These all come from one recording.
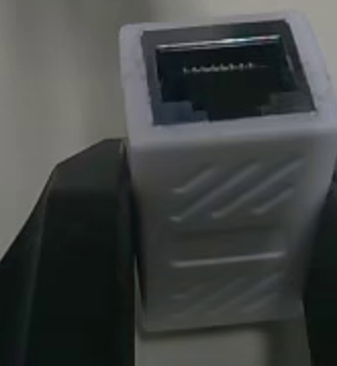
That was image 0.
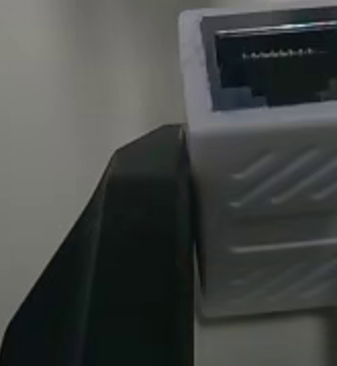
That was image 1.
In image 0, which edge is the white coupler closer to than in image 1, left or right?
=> Left
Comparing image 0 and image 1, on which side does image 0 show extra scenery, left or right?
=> Right
